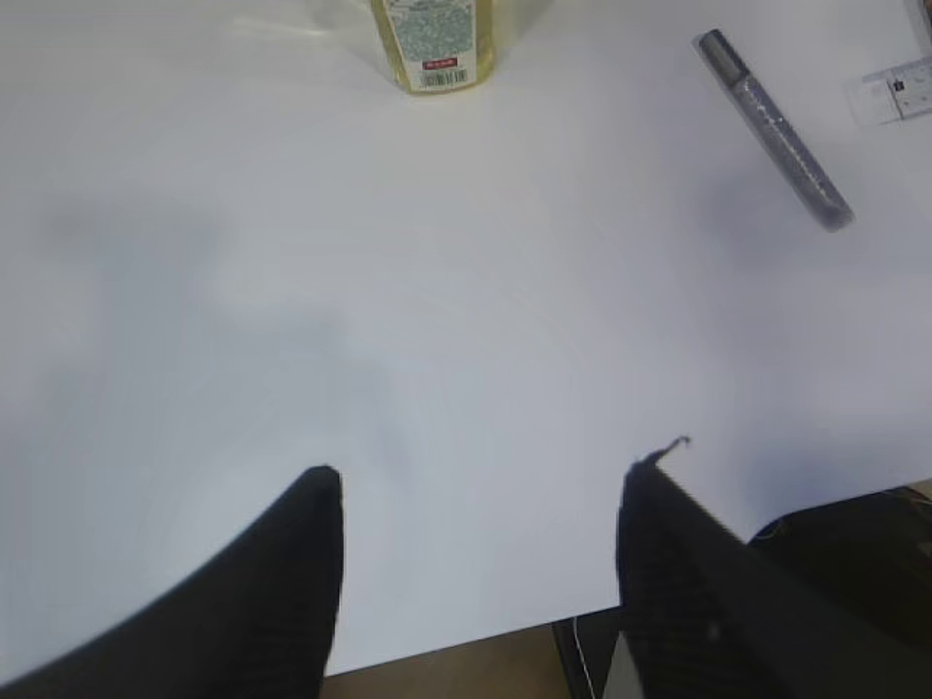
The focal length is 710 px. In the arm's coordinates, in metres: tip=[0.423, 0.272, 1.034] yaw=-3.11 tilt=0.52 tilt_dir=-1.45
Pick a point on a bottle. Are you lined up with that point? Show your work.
Bottle: pixel (433, 35)
Spot straight below the gripper: (499, 461)
Error right in the image ≈ -0.032 m
Error up in the image ≈ 0.203 m
Image right, in the arm's axes = (cos(yaw), sin(yaw)) = (cos(-3.11), sin(-3.11)) = (-1.000, -0.032)
Image up, in the arm's axes = (-sin(yaw), cos(yaw)) = (0.032, -1.000)
Move = error right × image right + error up × image up = -0.032 × (-1.000, -0.032) + 0.203 × (0.032, -1.000) = (0.038, -0.202) m
Target = tip + move = (0.423, 0.272) + (0.038, -0.202) = (0.461, 0.070) m
Distance to move = √(0.038² + (-0.202)²) = 0.206 m
Lined up (within 0.02 m)? 0.206 ≥ 0.02, so no
